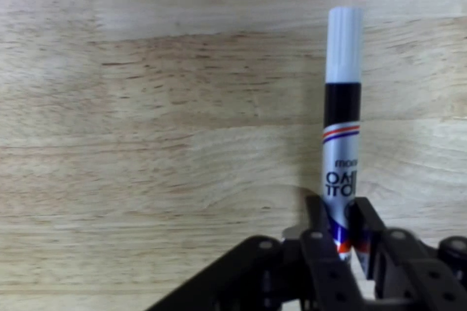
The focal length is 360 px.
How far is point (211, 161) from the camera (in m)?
0.219
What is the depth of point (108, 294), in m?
0.251
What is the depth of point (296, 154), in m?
0.214
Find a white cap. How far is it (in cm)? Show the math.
Pixel: (344, 38)
Opposite edges: (327, 44), (362, 45)
Apparent span = √((362 − 327)² + (45 − 44)²) = 35 px
Actual span ≈ 1.5 cm
Depth = focal length × actual span / apparent span = 360 × 1.5 / 35 = 15.4 cm
